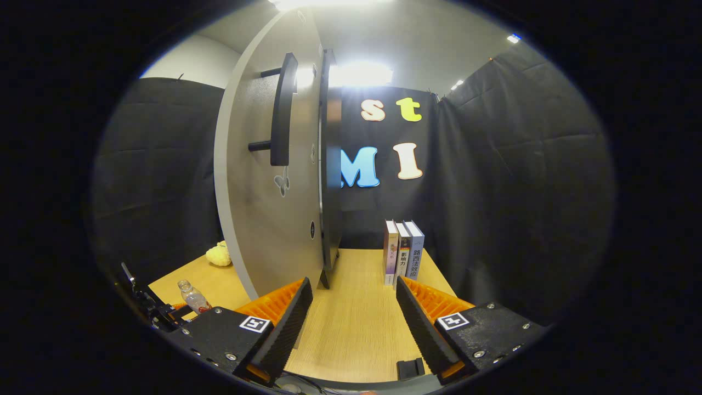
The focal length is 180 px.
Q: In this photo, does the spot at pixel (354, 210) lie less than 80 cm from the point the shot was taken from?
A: No
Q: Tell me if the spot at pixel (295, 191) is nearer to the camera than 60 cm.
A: Yes
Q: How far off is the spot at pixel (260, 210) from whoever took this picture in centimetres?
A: 15.6 cm
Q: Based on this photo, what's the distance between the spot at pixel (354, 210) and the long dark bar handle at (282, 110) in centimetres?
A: 94.2 cm
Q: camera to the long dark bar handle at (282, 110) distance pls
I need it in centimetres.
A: 12.0 cm
